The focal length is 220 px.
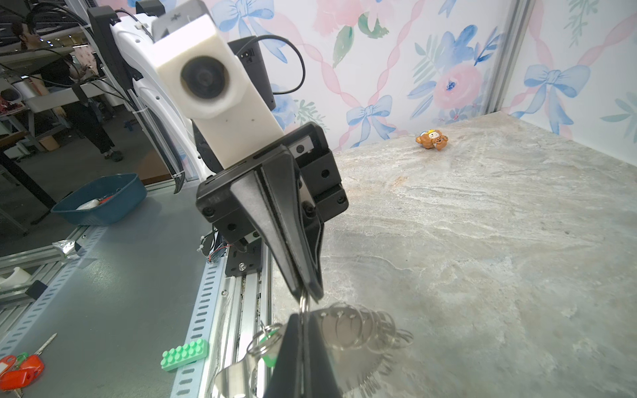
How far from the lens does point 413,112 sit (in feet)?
2.411

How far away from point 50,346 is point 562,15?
1219 millimetres

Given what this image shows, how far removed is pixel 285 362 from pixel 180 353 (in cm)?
34.4

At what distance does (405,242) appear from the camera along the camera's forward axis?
1.356ft

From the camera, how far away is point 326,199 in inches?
6.98

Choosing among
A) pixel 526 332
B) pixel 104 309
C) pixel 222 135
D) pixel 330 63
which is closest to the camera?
pixel 222 135

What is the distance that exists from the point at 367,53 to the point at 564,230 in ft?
1.779

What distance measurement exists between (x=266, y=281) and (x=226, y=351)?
0.365ft

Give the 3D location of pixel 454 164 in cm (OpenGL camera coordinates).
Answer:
(32.6, 7.8, -56.1)

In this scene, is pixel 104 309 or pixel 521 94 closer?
pixel 104 309

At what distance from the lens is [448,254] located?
38.4 cm

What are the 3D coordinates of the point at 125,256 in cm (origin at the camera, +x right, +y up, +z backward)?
(-45.5, -12.6, -49.7)

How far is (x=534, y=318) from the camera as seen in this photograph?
30.1 centimetres

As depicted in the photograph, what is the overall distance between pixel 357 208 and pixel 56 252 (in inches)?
30.97

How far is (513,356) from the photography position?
0.899ft

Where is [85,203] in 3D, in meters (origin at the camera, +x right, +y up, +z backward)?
(-0.732, -0.014, -0.654)

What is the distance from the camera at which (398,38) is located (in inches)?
23.90

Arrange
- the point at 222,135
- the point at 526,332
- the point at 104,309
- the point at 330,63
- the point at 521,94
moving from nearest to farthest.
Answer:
the point at 222,135 < the point at 526,332 < the point at 104,309 < the point at 330,63 < the point at 521,94

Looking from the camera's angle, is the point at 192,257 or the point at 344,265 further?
the point at 192,257

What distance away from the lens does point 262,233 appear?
4.70 inches

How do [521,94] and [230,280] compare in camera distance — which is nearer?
[230,280]

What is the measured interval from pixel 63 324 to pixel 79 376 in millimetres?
137

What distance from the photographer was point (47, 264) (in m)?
0.517
